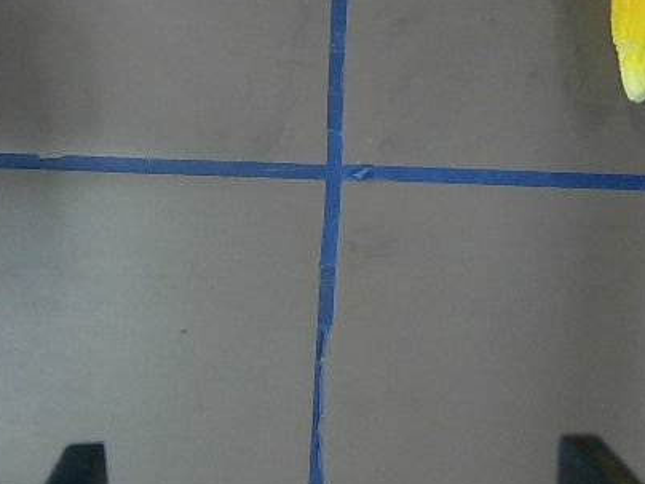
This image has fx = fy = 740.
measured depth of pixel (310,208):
0.481m
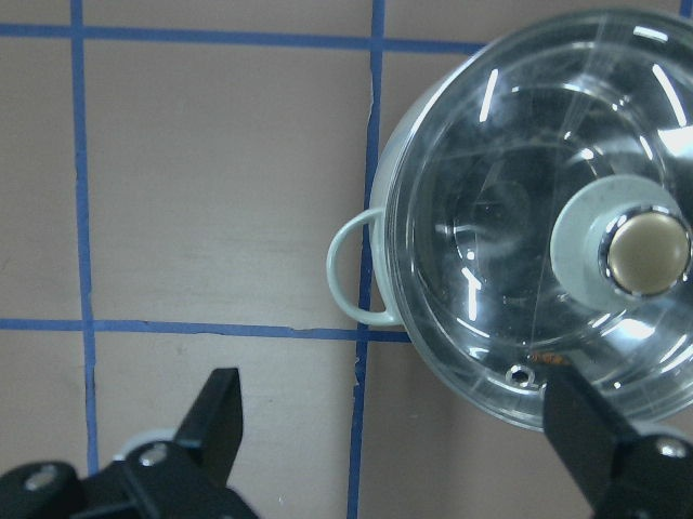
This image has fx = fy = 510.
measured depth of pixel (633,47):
0.290m
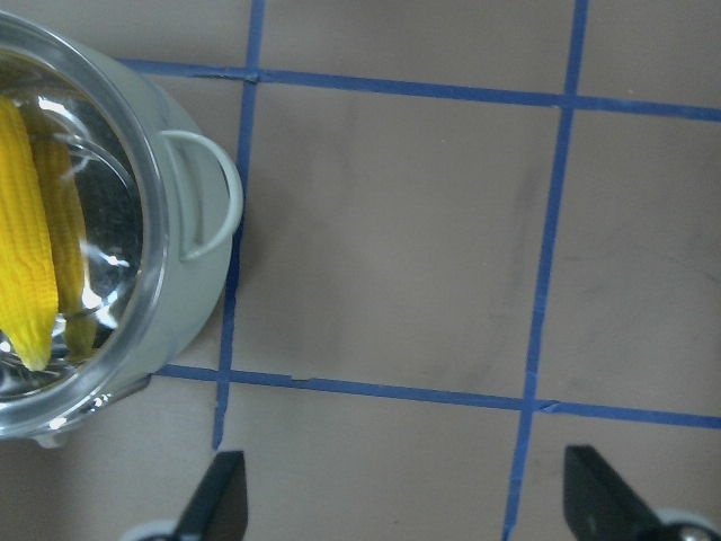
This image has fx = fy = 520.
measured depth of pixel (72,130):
0.356m
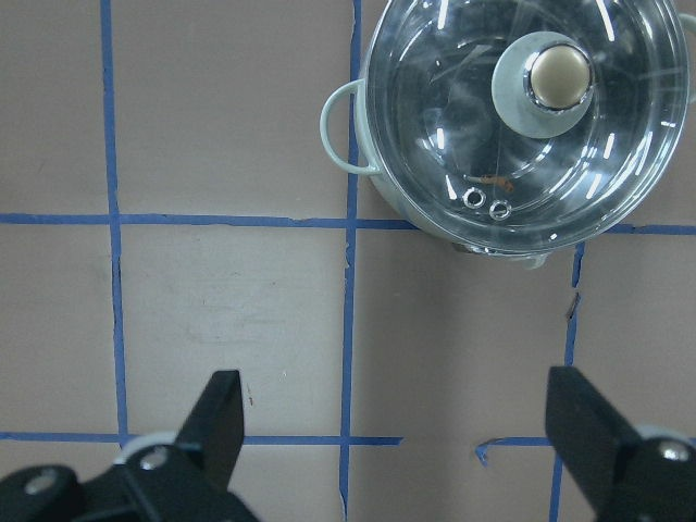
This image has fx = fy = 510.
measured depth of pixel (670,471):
0.093m
